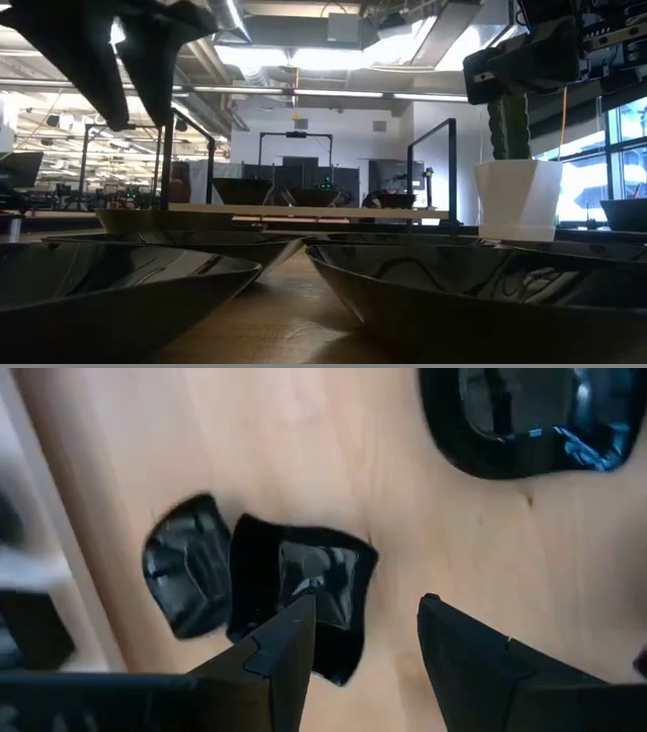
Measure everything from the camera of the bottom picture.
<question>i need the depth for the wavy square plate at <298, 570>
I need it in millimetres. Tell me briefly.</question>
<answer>Somewhere near 201 millimetres.</answer>
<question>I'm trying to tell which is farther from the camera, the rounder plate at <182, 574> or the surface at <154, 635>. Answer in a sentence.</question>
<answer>The surface at <154, 635> sits farther back.</answer>
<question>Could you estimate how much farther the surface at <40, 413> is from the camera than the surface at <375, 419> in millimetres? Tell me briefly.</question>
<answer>Close to 82 millimetres.</answer>
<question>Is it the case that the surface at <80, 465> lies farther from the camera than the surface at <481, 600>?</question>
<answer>yes</answer>
